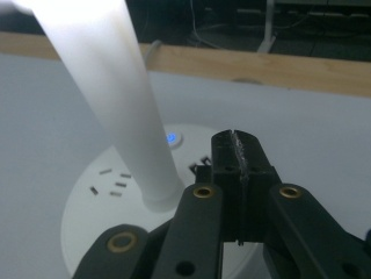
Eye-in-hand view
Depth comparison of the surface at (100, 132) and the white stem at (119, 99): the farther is the surface at (100, 132).
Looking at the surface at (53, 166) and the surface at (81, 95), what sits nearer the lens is the surface at (53, 166).
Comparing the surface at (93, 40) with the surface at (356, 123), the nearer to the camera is the surface at (93, 40).
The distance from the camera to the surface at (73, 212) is 14.5 centimeters.
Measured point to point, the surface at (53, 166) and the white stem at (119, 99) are 15.8 centimeters apart.
